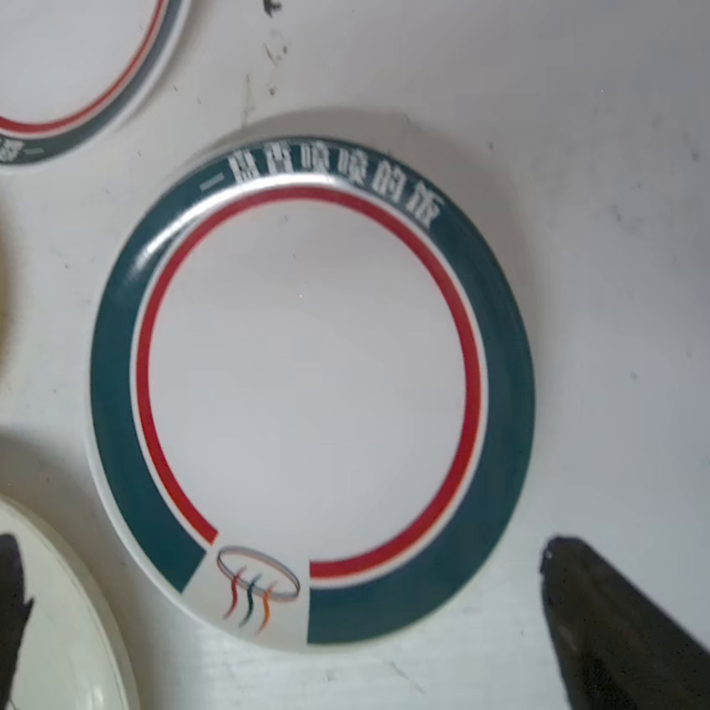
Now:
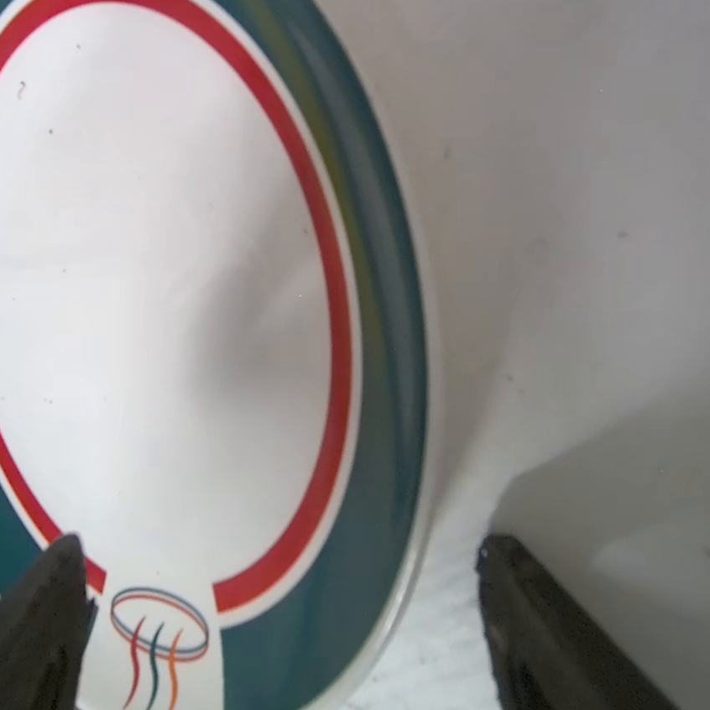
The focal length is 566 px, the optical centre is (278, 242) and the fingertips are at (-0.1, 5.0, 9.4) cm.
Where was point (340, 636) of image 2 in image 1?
[401, 607]
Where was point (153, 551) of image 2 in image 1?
[264, 527]
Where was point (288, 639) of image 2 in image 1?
[365, 602]
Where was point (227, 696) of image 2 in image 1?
[311, 625]
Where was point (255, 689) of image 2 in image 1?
[334, 625]
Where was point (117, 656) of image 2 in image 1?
[220, 586]
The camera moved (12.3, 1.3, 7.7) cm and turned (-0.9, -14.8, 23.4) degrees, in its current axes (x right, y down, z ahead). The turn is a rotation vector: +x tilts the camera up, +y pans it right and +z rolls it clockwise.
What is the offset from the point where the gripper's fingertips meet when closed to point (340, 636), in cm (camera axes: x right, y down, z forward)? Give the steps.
Same point in image 1: (401, 607)
Lens distortion: small
With the camera's turn undone = (401, 607) rotated by (0.9, 14.8, -23.4) degrees = (719, 522)
Shift in x = 719 − 340 = 379 px
Pixels from centre = 719 − 278 = 441 px
Depth = (focal length × move right − pixels from centre × move ahead) / shift = (566 × 12.3 − 441 × 7.7) / 379 = (6961.8 − 3395.7) / 379 = 3566.1 / 379 = 9.4 cm
Right of the camera ≈ 1.0 cm
Down from the camera ≈ 6.1 cm
From the fingertips = (right, down, depth) − fingertips = (1.0, 6.1, 9.4) − (-0.1, 5.0, 9.4) = (1.1, 1.1, 0.0) cm
Would the fingertips close on that exact spot? yes
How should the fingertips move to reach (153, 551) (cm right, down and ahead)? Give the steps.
Same point in image 1: (264, 527)
Lens distortion: small
With the camera's turn undone = (264, 527) rotated by (0.9, 14.8, -23.4) degrees = (528, 482)
Shift in x = 528 − 153 = 375 px
Pixels from centre = 528 − 278 = 250 px
Depth = (focal length × move right − pixels from centre × move ahead) / shift = (566 × 12.3 − 250 × 7.7) / 375 = (6961.8 − 1925) / 375 = 5036.8 / 375 = 13.4 cm
Right of the camera ≈ -3.0 cm
Down from the camera ≈ 6.9 cm
From the fingertips = (right, down, depth) − fingertips = (-3.0, 6.9, 13.4) − (-0.1, 5.0, 9.4) = (-2.9, 1.9, 4.0) cm
Would the fingertips close on that exact spot? no
